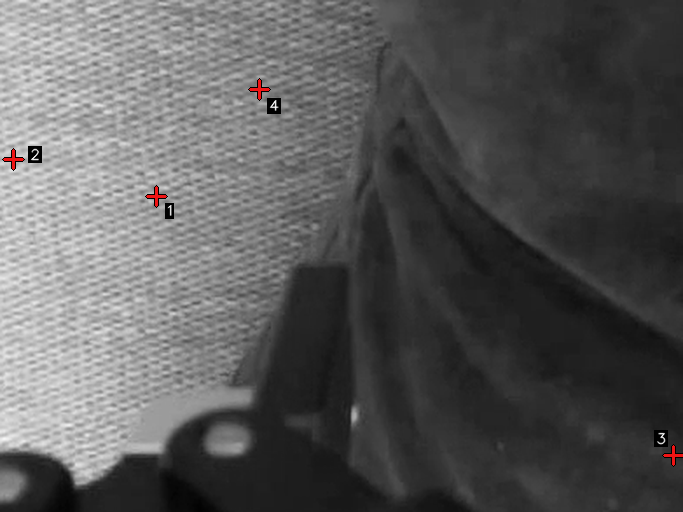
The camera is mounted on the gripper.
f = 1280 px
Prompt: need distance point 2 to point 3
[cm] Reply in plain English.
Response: approx 28.7cm

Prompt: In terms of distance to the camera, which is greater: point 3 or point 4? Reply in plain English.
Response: Point 4, it's more distant.

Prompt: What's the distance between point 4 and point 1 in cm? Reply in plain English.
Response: I'd say 4.8cm.

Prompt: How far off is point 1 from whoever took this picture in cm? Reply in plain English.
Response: I'd estimate 41.1cm.

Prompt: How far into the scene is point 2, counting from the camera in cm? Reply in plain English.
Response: 41.6cm, roughly.

